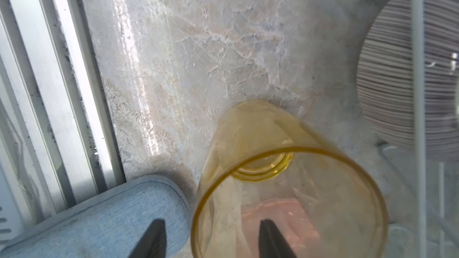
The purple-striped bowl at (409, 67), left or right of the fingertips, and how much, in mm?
98 mm right

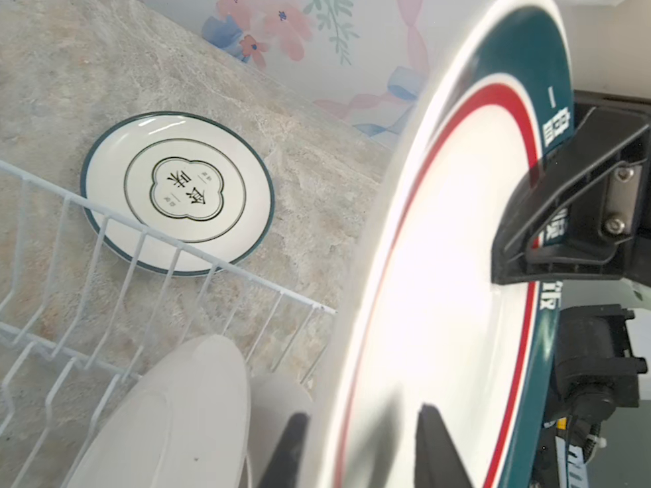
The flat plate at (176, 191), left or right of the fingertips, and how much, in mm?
174 mm left

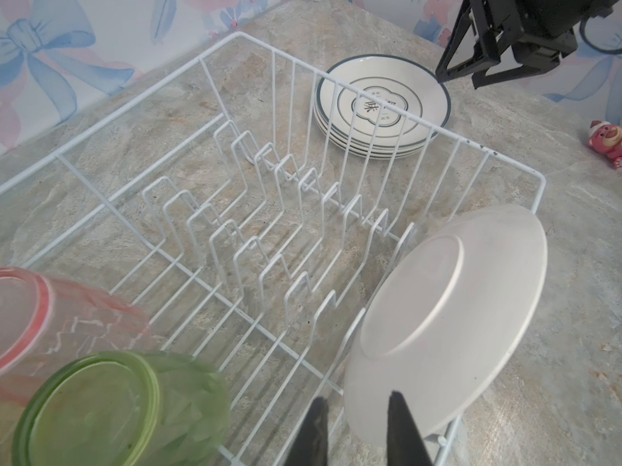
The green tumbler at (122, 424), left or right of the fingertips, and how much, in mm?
114 mm left

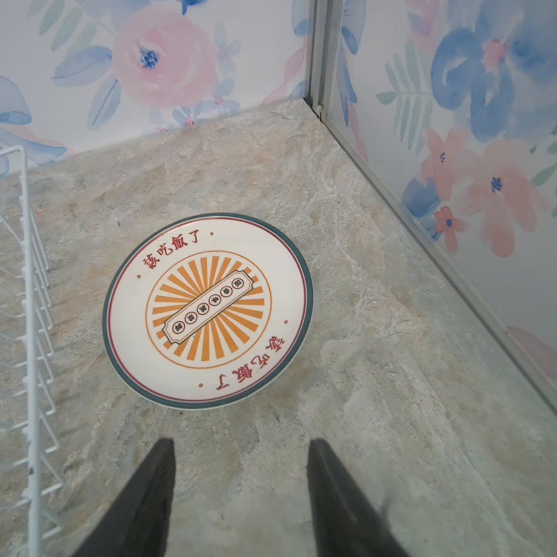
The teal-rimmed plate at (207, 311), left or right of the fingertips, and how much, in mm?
27 mm left

